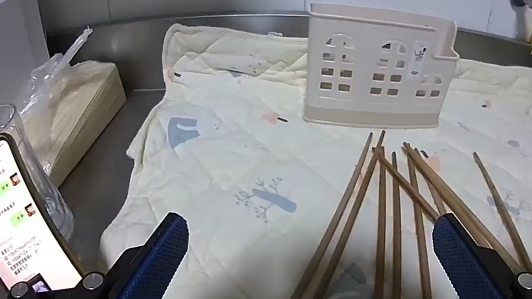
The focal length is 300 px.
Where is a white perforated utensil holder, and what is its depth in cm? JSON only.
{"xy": [380, 69], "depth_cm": 32.8}
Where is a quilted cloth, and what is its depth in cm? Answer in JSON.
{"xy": [227, 153], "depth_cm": 31.4}
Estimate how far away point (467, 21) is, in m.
0.43
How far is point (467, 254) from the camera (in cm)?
7.9
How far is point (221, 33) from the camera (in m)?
0.38
